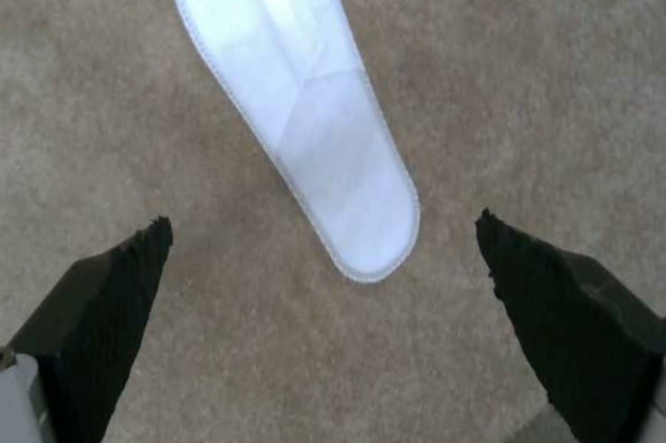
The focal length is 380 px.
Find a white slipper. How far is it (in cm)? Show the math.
Pixel: (263, 14)
Edge pixels: (249, 125), (368, 80)
Size in pixels = √((368 - 249)² + (125 - 80)²) = 127 px
Real size ≈ 10.3 cm
Depth = focal length · real size / size in pixels = 380 · 10.3 / 127 = 30.8 cm
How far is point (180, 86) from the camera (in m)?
0.296
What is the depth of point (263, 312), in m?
0.339
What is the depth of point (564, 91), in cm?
35.3
